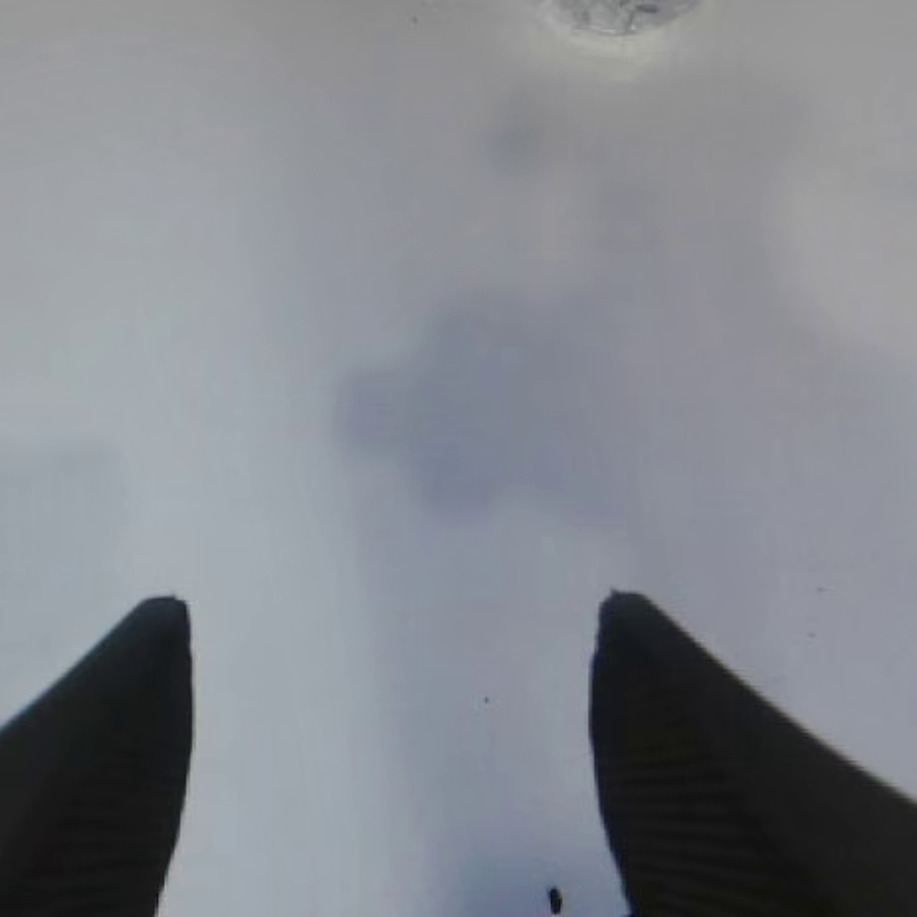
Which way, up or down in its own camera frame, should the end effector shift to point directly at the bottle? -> up
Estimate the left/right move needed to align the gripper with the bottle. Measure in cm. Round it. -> right: 7 centimetres
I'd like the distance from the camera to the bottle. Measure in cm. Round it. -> 30 centimetres
